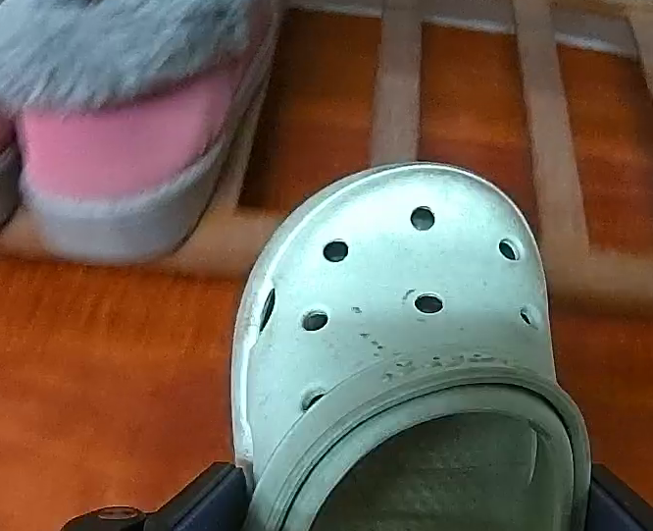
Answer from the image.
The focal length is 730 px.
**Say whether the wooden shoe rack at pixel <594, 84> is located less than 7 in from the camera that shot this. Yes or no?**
No.

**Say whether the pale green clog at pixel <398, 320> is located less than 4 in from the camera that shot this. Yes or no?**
No.

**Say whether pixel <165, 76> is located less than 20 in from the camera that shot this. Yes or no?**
Yes.

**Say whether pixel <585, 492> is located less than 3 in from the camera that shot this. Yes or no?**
No.

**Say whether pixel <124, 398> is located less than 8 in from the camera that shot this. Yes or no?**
No.

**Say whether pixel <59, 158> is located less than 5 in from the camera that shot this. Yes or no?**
No.

